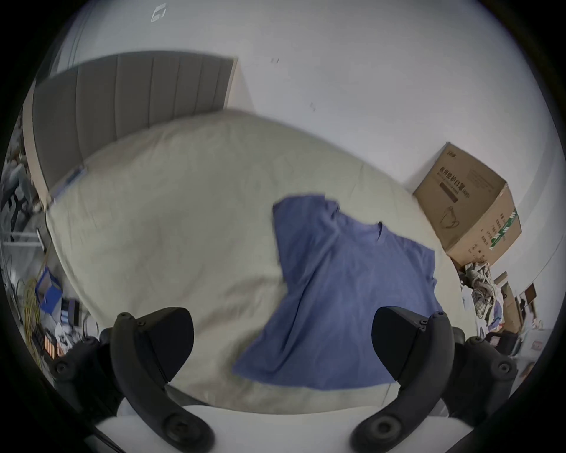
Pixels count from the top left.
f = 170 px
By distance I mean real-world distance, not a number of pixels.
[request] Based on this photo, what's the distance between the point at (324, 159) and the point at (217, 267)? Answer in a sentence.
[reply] It comes to 633 millimeters.
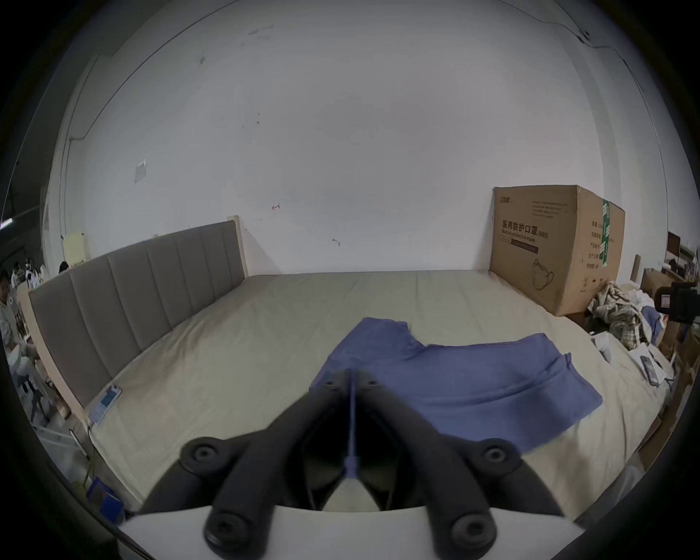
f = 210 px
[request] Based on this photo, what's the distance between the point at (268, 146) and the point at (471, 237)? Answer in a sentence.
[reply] It comes to 1271 millimeters.
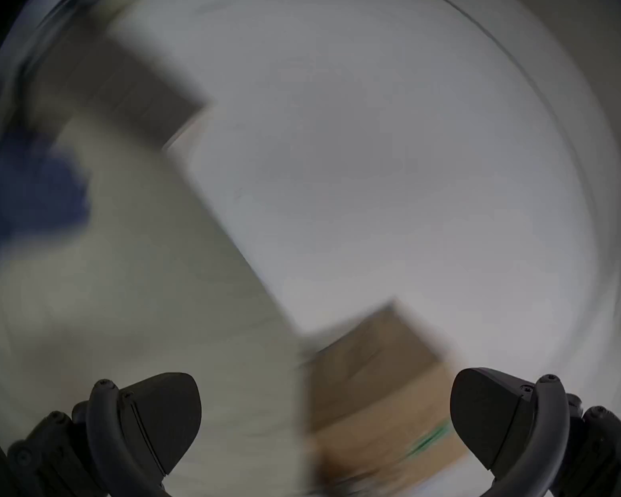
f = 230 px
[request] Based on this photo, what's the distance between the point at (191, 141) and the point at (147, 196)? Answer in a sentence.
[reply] It comes to 770 millimeters.
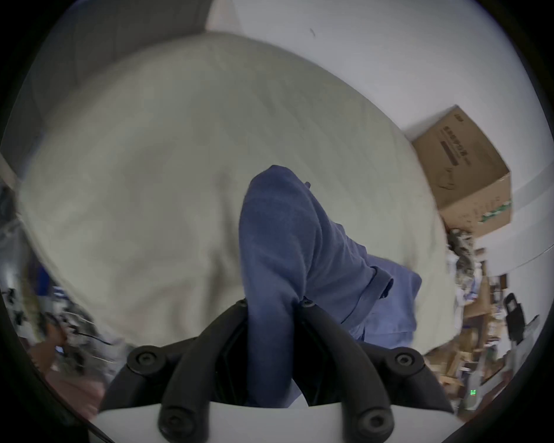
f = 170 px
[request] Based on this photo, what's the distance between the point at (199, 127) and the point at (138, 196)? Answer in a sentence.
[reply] It comes to 119 millimeters.
